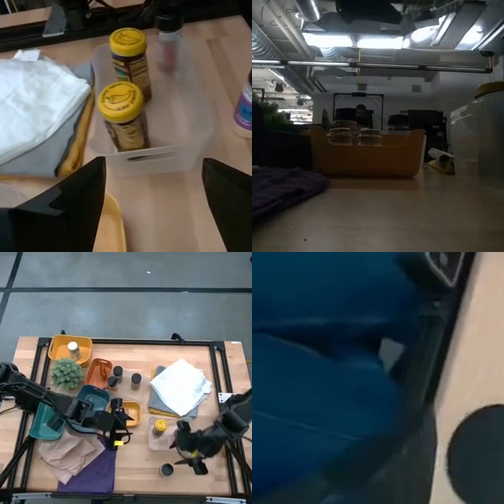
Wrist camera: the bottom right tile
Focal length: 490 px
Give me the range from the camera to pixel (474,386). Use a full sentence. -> From where the picture was taken, pixel (474,386) is about 33.1 centimeters away.
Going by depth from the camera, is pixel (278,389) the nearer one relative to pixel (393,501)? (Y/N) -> N
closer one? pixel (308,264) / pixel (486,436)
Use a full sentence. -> Between pixel (308,264) and pixel (486,436), the one more in the foreground is pixel (486,436).
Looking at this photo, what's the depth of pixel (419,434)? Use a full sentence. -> From the look of it, pixel (419,434) is 9.1 centimeters from the camera.
